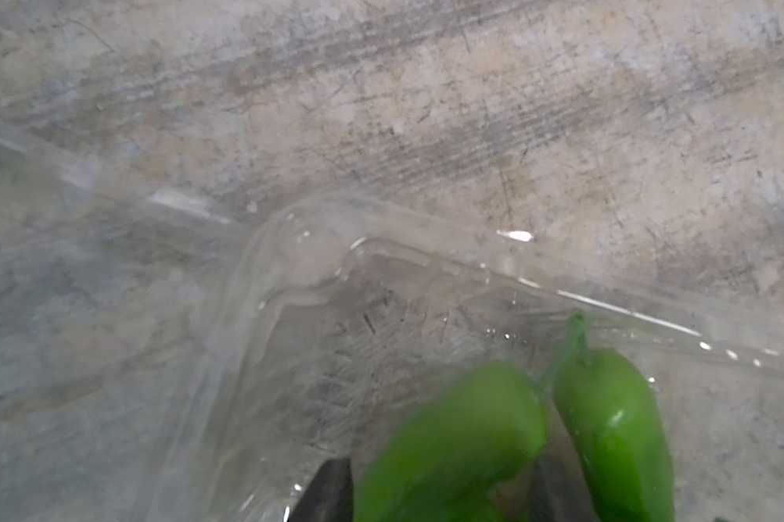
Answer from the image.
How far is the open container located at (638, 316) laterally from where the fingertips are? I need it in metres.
0.056 to the right

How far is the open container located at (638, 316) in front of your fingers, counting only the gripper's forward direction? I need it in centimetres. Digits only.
5.9

